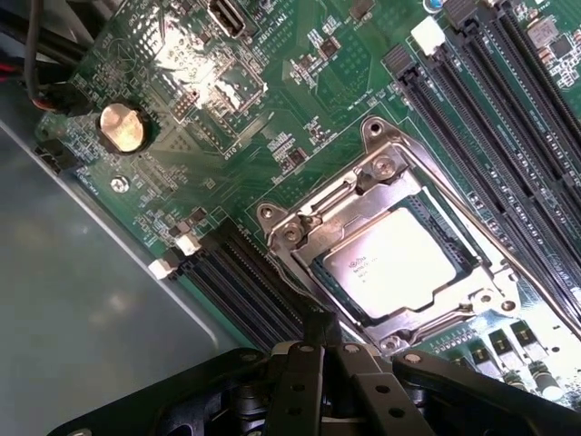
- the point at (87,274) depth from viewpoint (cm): 17.6
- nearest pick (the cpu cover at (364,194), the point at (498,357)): cpu cover at (364,194)
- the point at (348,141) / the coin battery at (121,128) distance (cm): 9.3
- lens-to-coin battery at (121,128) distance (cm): 14.6
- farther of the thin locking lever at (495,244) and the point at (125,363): point at (125,363)
